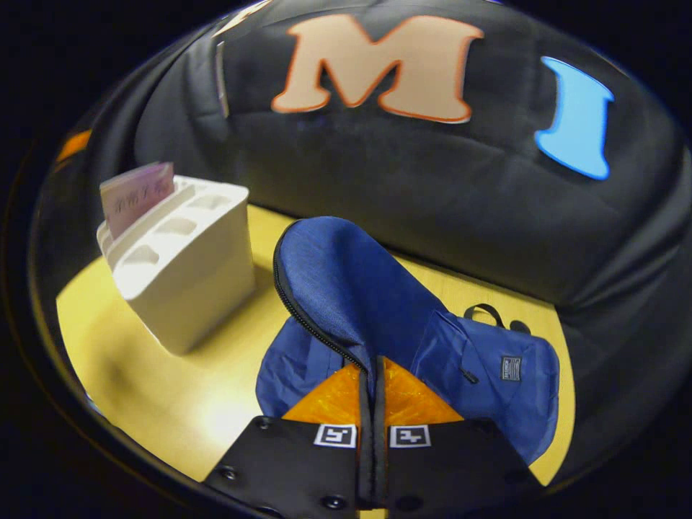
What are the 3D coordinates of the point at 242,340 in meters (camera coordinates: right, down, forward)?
(-0.162, 0.137, 0.308)

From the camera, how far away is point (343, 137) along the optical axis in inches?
14.70

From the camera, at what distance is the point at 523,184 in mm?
290

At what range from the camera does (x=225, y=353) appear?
0.934ft

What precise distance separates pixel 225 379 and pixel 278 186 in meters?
0.47

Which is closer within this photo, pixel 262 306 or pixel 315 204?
pixel 262 306

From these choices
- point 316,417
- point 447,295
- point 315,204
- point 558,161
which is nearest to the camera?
point 316,417

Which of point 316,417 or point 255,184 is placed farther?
point 255,184

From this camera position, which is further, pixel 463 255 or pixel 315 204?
pixel 315 204

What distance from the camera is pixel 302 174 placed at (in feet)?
1.55

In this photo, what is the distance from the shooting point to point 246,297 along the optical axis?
0.38 metres

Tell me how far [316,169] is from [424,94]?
0.27 m

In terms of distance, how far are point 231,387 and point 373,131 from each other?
503 mm

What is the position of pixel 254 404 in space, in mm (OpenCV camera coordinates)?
(-128, 208, 226)

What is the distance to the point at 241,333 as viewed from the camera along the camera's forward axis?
1.045ft

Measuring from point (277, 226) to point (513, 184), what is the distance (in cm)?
54.1

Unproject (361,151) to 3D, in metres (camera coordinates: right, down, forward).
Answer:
(0.022, -0.225, 0.383)

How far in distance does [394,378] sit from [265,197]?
0.58m

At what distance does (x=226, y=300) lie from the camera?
1.130 ft

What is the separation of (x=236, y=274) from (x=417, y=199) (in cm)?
35.5

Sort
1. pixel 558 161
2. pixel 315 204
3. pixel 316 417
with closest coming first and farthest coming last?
1. pixel 316 417
2. pixel 558 161
3. pixel 315 204

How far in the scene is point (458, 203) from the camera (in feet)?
1.22

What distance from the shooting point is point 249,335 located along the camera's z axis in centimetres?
31.7
